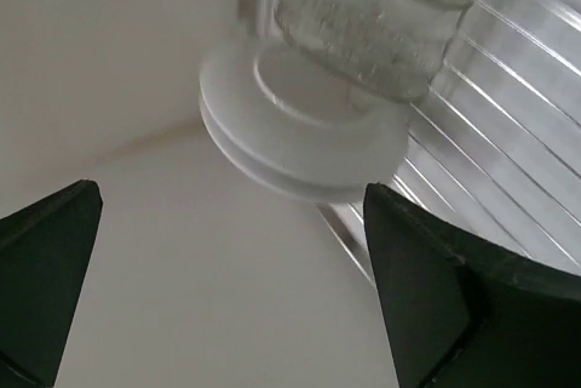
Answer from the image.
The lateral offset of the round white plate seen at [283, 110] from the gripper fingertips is 1.3 inches to the right.
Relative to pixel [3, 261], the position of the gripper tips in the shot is higher.
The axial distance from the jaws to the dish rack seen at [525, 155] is 5.8 inches.
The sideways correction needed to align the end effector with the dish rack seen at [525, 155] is 8.9 inches to the right.
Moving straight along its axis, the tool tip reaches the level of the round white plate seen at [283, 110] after 7.1 inches.
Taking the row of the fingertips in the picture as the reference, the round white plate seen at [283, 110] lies above it.
